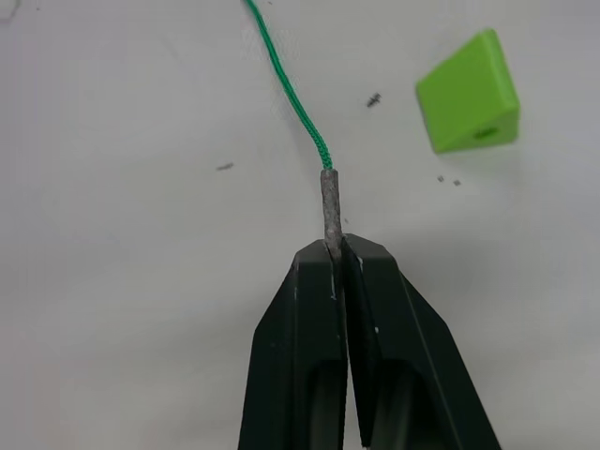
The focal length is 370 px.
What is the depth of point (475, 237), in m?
0.12
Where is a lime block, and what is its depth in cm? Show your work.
Location: (469, 93)
Edges: (452, 54), (483, 146)
Size in the image = √((483 - 452)² + (146 - 54)²) = 97 px
True size ≈ 3.5 cm
Depth = focal length · true size / size in the image = 370 · 3.5 / 97 = 13.4 cm
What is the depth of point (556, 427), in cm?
10.7
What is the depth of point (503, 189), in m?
0.13
